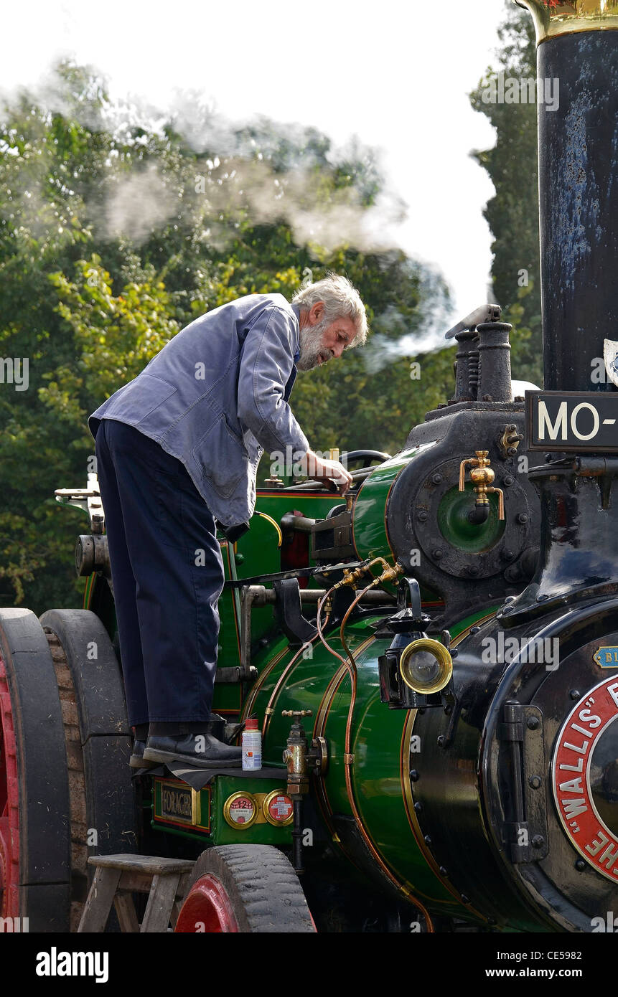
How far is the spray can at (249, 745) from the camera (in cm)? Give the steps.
Endpoints: (251, 718), (251, 771)
Actual size ≈ 14.5 cm
Size in pixels = 771 - 718 = 53 px
Focal length ≈ 1310 px
Depth = focal length × actual size / size in pixels = 1310 × 14.5 / 53 = 358.4 cm
